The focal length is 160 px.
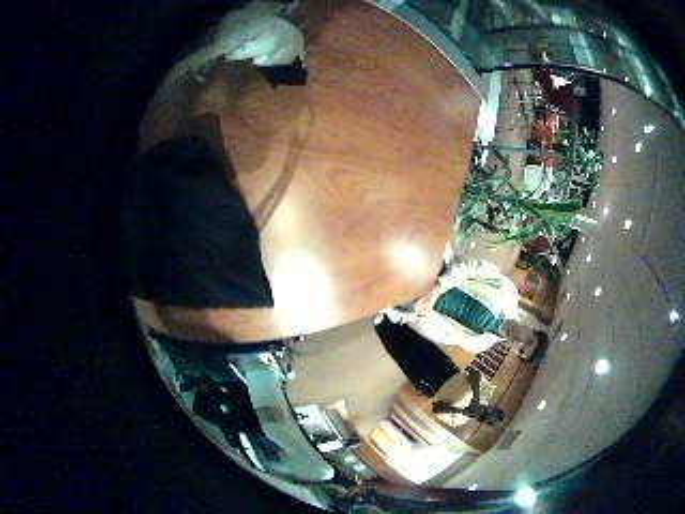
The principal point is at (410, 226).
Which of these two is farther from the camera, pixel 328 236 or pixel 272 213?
pixel 328 236

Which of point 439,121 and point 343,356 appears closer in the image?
point 439,121

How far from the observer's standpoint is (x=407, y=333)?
1372 mm

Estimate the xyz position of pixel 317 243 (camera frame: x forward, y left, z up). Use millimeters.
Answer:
(217, 138, -25)

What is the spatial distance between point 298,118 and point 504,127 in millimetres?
3005

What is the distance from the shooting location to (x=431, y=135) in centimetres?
29.5

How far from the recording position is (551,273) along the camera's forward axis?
489.2 centimetres

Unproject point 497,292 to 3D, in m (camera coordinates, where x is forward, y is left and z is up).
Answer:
(0.772, -0.472, -0.360)

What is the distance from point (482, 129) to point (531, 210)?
0.633m

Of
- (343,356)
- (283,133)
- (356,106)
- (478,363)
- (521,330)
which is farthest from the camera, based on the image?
(478,363)

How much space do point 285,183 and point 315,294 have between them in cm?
18.3

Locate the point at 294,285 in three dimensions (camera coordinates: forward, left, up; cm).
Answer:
(20.6, 18.1, -9.2)

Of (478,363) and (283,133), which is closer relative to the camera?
(283,133)

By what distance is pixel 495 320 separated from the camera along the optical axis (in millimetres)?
728

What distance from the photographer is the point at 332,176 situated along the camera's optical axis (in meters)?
0.204

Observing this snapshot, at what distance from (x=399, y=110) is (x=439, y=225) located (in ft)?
0.903

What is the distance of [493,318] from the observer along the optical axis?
731 millimetres

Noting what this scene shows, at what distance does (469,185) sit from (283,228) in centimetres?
71.6

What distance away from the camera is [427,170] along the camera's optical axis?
1.041ft

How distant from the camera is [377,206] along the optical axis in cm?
26.8

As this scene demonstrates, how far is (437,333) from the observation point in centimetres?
85.2

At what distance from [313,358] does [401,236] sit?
5.720 feet

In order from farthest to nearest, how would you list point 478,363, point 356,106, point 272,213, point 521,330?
1. point 478,363
2. point 521,330
3. point 356,106
4. point 272,213
